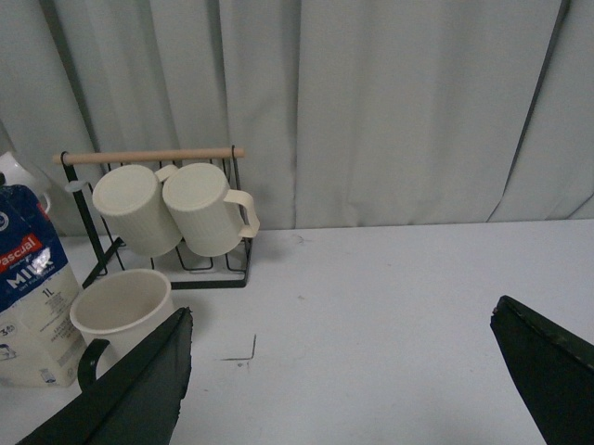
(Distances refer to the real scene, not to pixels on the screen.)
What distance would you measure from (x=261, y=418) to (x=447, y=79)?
0.47m

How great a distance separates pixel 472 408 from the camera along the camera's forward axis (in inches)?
13.89

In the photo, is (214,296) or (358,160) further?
(358,160)

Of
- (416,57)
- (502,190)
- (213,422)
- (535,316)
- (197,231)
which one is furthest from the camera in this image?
(502,190)

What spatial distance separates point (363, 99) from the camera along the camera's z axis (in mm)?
500

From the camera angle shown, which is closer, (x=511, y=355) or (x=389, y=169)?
(x=511, y=355)

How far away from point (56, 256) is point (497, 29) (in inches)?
22.07

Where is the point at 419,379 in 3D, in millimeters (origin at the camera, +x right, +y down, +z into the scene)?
(126, 159, 382)

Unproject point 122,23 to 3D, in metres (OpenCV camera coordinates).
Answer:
(-0.208, -0.243, 0.437)

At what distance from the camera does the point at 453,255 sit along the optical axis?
571 millimetres

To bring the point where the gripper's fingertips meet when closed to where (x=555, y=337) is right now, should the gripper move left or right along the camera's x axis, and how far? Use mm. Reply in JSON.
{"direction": "right", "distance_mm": 48}

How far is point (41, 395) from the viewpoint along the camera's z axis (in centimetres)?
37.4

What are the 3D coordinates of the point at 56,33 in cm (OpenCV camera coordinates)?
(-30.5, -24.5, 46.3)

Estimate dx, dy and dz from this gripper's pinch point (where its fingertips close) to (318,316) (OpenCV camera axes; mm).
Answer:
(19, 90, 362)

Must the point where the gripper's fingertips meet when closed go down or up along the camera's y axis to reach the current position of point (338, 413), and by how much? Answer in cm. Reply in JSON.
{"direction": "down", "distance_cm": 15.6}

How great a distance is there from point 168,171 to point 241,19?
0.667ft

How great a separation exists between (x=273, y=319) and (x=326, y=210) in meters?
0.23

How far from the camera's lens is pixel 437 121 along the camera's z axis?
0.53 meters

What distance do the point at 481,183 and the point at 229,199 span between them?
0.41m

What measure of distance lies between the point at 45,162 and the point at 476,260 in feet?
2.17

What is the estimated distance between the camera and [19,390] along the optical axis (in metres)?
0.38

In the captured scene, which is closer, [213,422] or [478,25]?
[213,422]

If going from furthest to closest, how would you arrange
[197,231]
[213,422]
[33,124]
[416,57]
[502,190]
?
1. [502,190]
2. [33,124]
3. [416,57]
4. [197,231]
5. [213,422]

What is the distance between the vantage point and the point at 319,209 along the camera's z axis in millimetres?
613

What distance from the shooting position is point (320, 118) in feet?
1.67

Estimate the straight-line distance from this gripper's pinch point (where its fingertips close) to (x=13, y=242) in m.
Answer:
0.33

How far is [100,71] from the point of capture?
0.48m
